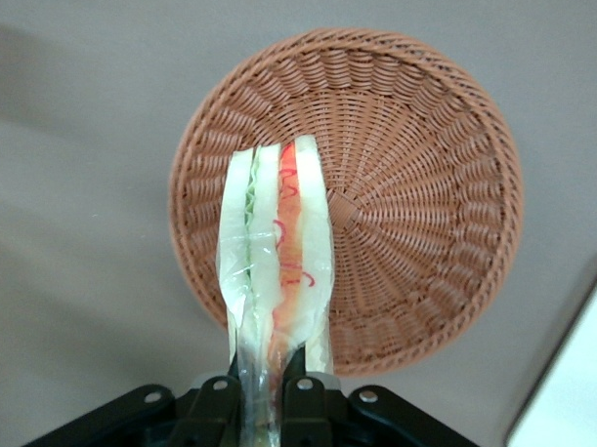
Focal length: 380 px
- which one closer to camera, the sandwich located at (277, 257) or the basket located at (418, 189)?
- The nearer one is the sandwich.
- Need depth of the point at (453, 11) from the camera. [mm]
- Roughly 331 millimetres from the viewpoint.
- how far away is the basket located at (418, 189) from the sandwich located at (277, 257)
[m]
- Roughly 0.223 metres in a straight line.
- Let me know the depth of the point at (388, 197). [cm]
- The camera is 34.7 centimetres from the point at (388, 197).
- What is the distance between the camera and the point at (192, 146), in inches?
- 12.3 inches or so.
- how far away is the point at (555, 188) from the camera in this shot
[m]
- 0.351 metres from the camera.
